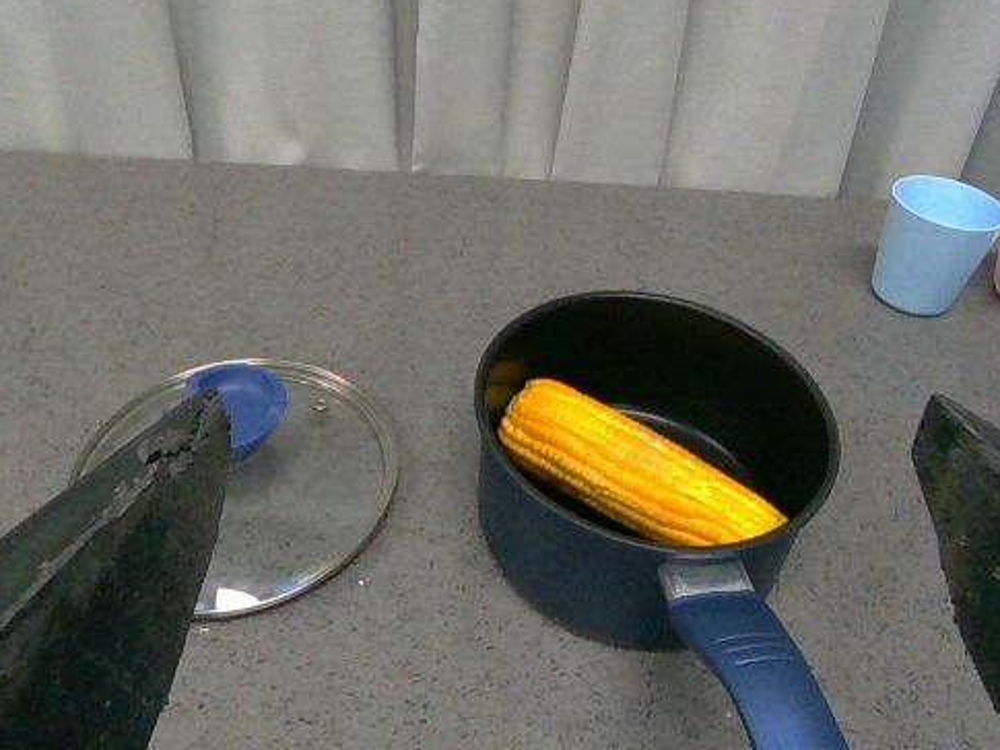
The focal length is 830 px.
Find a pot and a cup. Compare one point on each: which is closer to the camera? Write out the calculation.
Pot: pixel (667, 359), depth: about 46.2 cm
Cup: pixel (941, 223), depth: about 55.6 cm
Compare the depths: 46.2 < 55.6
Answer: pot
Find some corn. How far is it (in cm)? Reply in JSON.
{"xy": [565, 439], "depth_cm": 39.2}
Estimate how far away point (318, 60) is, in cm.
67.9
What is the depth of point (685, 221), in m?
0.694
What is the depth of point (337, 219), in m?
0.664
